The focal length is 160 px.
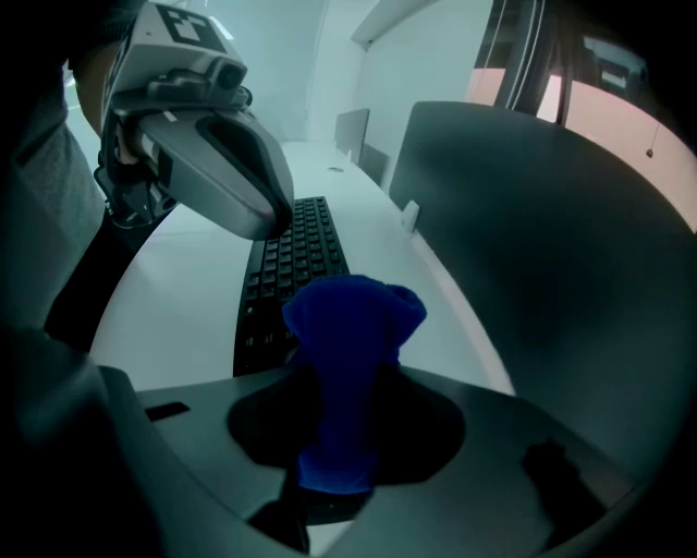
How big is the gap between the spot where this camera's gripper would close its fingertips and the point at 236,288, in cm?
16.7

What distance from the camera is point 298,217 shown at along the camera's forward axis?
0.873 ft

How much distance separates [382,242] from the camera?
0.30 m

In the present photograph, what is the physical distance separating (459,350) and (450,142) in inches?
11.96

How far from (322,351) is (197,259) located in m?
0.27

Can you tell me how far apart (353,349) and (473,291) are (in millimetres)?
208

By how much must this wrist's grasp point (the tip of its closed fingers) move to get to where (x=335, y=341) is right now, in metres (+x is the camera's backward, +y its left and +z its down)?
(0.018, 0.000, -0.018)

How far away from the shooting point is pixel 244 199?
0.07 metres

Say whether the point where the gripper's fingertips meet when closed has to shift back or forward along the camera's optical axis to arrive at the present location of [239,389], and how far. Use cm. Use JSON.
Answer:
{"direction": "back", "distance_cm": 5.6}

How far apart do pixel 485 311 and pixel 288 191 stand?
25.8 cm

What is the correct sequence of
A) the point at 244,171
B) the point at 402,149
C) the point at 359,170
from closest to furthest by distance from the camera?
the point at 244,171, the point at 402,149, the point at 359,170

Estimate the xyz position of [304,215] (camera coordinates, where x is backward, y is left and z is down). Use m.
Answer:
(-0.277, 0.078, -0.114)

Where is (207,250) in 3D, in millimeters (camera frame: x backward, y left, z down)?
(-226, 238, -49)

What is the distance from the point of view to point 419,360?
164 mm

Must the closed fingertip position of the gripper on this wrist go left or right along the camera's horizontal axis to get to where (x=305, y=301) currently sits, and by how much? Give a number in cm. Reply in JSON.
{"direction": "left", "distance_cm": 1.9}

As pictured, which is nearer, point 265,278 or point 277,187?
point 277,187

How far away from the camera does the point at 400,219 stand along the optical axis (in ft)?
1.15

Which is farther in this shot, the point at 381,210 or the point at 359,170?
the point at 359,170

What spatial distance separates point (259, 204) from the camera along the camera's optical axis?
2.97 inches

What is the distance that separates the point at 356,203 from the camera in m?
0.40

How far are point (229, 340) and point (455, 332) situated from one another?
274 mm

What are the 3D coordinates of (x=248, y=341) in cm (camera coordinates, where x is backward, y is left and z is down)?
(-13.7, 9.5, 5.9)

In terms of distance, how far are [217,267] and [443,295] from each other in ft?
1.13

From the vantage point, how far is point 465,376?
153 millimetres

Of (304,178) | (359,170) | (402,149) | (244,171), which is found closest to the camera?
(244,171)

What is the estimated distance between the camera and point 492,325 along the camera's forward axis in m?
0.17

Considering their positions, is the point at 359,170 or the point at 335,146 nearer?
the point at 359,170
